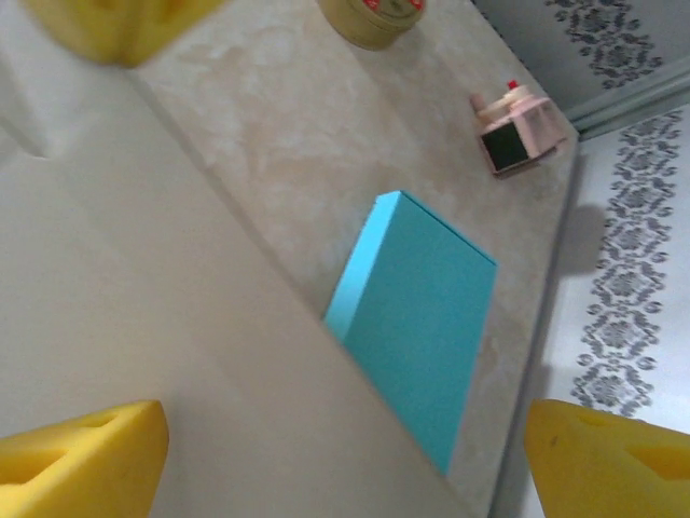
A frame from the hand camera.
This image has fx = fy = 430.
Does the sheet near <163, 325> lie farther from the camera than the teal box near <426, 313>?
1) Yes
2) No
2
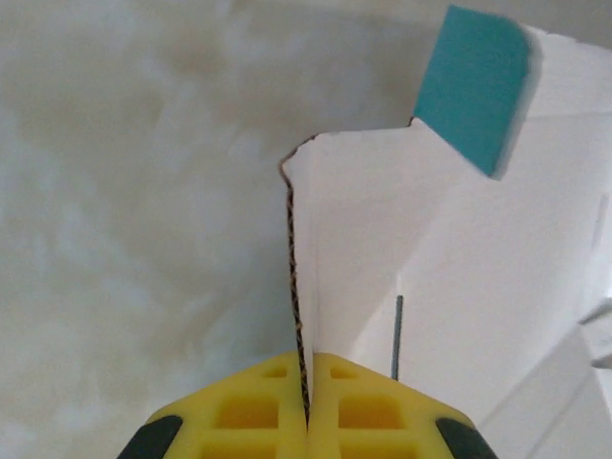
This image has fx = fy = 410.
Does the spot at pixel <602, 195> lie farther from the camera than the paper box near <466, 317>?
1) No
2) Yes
2
